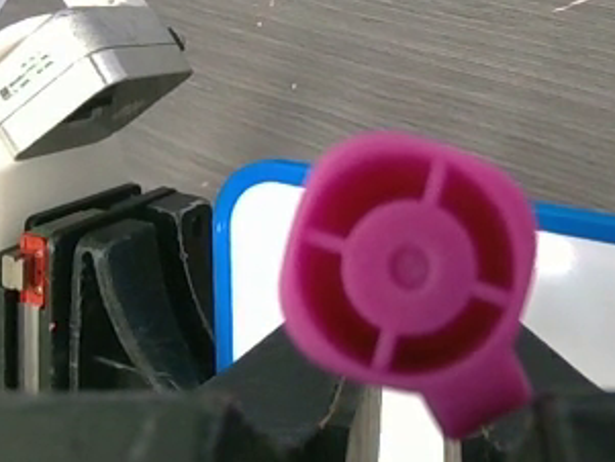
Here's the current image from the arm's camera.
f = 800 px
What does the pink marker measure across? About 0.020 m
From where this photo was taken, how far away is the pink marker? About 0.066 m
